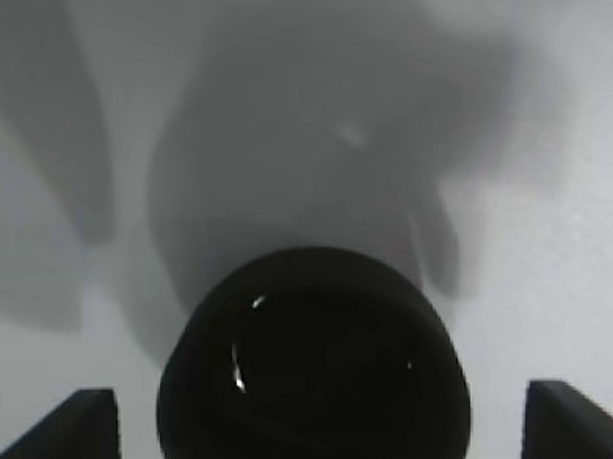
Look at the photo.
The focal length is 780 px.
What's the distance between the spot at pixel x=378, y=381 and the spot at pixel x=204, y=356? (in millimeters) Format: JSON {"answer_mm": 34}
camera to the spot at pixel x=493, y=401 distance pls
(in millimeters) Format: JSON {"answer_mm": 165}
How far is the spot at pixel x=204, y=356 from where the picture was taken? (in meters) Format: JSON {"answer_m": 0.14}
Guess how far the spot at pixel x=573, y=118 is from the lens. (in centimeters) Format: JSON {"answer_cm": 14}
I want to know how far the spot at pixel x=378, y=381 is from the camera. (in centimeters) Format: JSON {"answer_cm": 15}
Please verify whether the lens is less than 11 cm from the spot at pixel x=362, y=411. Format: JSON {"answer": false}
